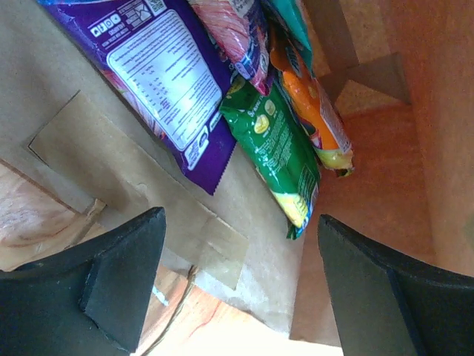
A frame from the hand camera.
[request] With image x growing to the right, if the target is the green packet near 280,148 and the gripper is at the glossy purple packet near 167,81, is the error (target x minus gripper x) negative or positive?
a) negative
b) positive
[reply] b)
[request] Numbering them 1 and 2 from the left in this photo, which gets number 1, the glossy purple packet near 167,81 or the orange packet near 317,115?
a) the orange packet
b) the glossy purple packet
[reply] b)
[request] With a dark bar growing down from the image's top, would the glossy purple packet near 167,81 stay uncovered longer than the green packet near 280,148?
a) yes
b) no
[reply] b)
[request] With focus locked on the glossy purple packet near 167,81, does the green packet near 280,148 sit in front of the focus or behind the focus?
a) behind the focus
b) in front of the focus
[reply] a)
